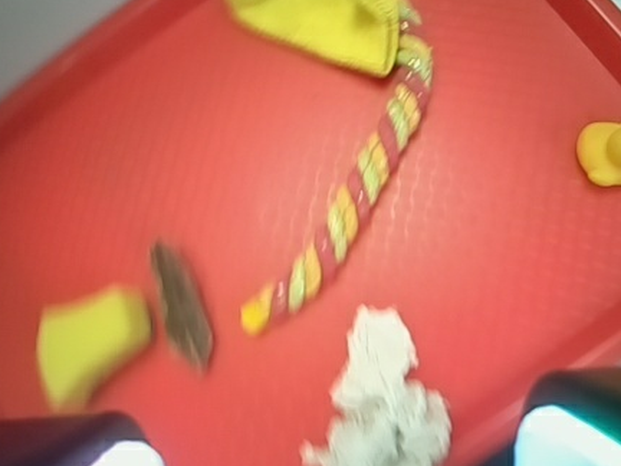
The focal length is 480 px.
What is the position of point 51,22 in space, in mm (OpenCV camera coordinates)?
(-152, -123, 280)

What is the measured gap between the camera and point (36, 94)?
11.30 inches

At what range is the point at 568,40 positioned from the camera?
242mm

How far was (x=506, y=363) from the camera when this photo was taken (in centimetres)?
22.3

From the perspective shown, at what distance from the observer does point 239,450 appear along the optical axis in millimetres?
240

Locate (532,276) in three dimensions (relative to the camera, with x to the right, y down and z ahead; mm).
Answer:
(110, 22, 227)

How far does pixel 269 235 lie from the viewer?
0.255 metres

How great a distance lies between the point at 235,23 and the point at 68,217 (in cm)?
14.8

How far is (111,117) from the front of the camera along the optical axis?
284mm

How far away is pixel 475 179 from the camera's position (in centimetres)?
23.9

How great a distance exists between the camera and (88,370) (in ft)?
0.792

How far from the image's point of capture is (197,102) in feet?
0.903

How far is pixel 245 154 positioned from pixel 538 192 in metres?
0.156

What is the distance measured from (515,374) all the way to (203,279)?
167 millimetres

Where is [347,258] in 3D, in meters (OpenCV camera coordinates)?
(0.018, 0.013, 0.244)

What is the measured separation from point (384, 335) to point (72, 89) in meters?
0.233

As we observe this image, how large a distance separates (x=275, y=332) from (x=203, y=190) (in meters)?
0.088

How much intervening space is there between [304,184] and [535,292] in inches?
5.15
